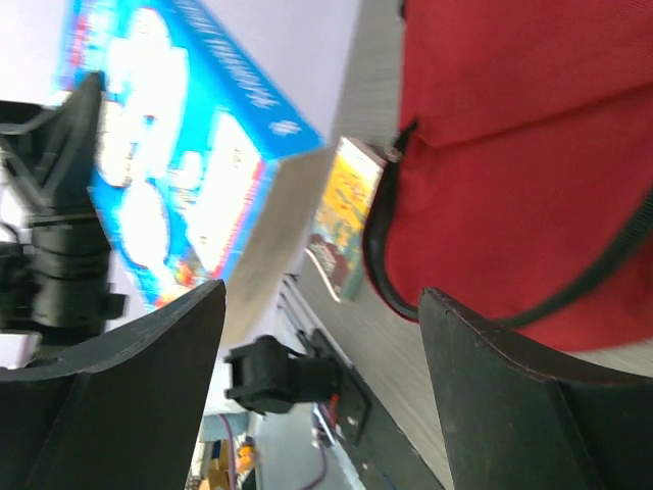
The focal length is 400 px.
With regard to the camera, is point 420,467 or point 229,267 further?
point 420,467

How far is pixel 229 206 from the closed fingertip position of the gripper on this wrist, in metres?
0.048

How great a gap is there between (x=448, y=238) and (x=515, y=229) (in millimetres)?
73

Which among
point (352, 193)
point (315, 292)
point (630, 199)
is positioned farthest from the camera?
point (315, 292)

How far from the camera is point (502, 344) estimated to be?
0.090 metres

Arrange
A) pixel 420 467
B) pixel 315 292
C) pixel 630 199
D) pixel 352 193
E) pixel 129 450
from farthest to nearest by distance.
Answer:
pixel 315 292, pixel 352 193, pixel 420 467, pixel 630 199, pixel 129 450

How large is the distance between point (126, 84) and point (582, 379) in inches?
8.79

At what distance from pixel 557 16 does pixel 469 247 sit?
0.567ft

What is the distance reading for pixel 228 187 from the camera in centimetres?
15.2

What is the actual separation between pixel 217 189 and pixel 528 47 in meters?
0.254

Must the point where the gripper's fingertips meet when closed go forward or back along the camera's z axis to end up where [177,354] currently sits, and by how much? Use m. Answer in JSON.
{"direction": "back", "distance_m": 0.045}

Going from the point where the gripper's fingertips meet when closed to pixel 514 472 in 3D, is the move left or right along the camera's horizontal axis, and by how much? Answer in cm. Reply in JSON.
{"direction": "right", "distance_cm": 3.9}

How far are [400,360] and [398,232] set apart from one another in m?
0.147

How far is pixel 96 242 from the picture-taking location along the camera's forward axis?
28.5cm

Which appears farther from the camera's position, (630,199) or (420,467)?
(420,467)

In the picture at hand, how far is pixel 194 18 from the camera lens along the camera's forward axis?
0.167 meters

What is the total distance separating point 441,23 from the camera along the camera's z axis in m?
0.379

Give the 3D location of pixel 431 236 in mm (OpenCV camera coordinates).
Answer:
(98, -8, 380)

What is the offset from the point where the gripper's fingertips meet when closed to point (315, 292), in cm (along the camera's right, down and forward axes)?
(-1.8, 6.4, 54.0)

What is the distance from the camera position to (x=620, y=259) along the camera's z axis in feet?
0.565

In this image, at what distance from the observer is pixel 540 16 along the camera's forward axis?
275mm

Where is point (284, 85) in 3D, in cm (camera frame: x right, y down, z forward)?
(-8.0, -28.8, 72.1)

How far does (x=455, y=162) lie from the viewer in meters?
0.367

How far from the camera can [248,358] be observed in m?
0.514

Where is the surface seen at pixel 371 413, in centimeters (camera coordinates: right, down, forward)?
(5.3, 20.4, 47.9)

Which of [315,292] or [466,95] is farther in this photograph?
[315,292]

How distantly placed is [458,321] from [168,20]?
164mm
